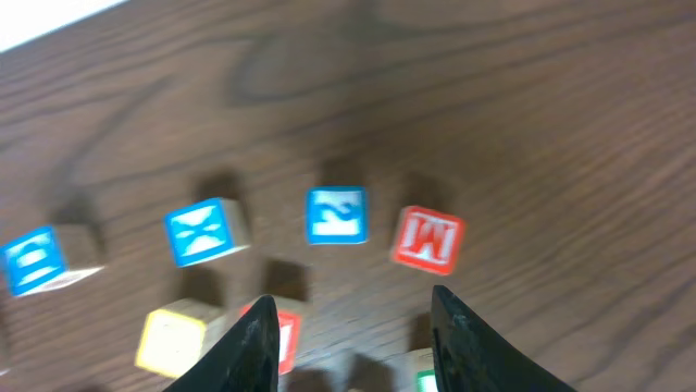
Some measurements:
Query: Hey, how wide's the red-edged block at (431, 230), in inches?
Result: Maybe 1.3 in.
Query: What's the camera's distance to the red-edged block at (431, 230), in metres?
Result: Maybe 0.184 m.
